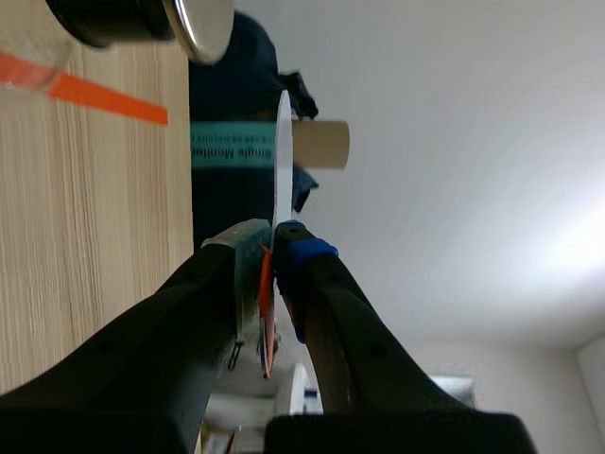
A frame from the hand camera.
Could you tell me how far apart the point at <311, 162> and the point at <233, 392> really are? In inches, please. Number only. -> 88.5
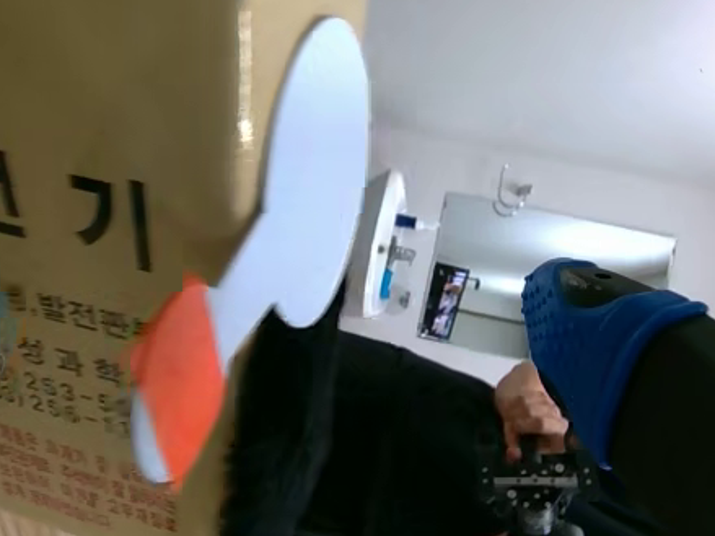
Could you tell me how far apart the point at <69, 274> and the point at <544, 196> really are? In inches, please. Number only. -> 97.8
